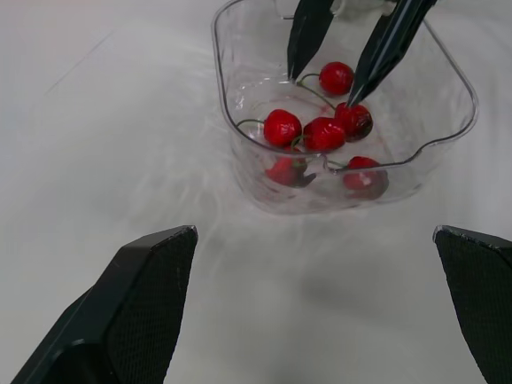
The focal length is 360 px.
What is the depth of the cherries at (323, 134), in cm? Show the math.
Real size ≈ 3.1 cm
Edge pixels: (304, 134), (345, 134)
Apparent size = 345 − 304 = 41 px
Depth = focal length × real size / apparent size = 360 × 3.1 / 41 = 27.2 cm
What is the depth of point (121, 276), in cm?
6.6
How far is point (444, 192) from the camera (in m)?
0.265
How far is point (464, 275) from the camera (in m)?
0.087
